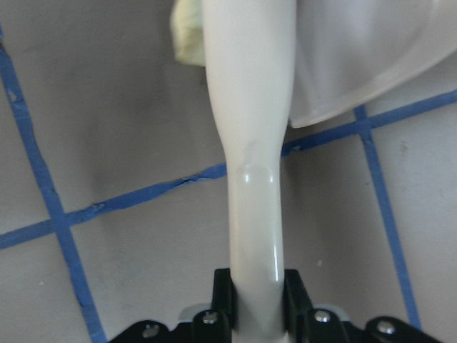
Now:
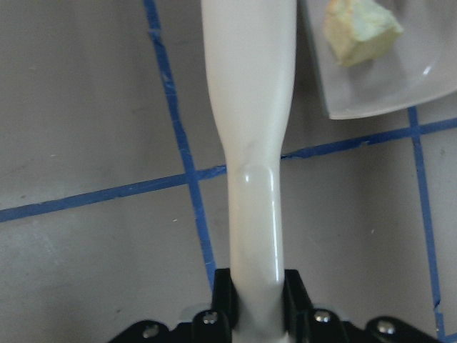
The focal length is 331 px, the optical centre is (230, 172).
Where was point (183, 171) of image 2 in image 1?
[48, 217]
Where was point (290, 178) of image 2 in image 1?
[199, 207]
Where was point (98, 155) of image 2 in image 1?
out of view
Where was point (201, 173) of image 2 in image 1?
[73, 216]
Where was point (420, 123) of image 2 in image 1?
[369, 114]
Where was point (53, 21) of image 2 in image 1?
out of view
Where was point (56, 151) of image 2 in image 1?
out of view
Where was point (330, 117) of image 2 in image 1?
hidden
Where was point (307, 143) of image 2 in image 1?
[216, 159]
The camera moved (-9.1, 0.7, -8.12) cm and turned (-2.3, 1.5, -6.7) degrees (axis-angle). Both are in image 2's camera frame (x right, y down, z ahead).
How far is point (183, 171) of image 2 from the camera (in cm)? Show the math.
In image 1: (48, 217)
Lens distortion: small
Without the rotation = (48, 217) rotated by (2.3, -1.5, 6.7) degrees = (34, 182)
Disparity in x = 34 − 183 = -149 px
Pixels from centre = 34 − 230 = -196 px
Depth = (focal length × move right − pixels from centre × move ahead) ÷ disparity = (331 × (-9.1) − (-196) × (-8.12)) ÷ (-149) = (-3012.1 − 1591.52) ÷ (-149) = -4603.62 ÷ (-149) = 30.9 cm
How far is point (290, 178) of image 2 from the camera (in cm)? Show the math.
In image 1: (199, 207)
Lens distortion: small
Without the rotation = (199, 207) rotated by (2.3, -1.5, 6.7) degrees = (187, 189)
Disparity in x = 187 − 290 = -103 px
Pixels from centre = 187 − 230 = -43 px
Depth = (focal length × move right − pixels from centre × move ahead) ÷ disparity = (331 × (-9.1) − (-43) × (-8.12)) ÷ (-103) = (-3012.1 − 349.16) ÷ (-103) = -3361.26 ÷ (-103) = 32.6 cm
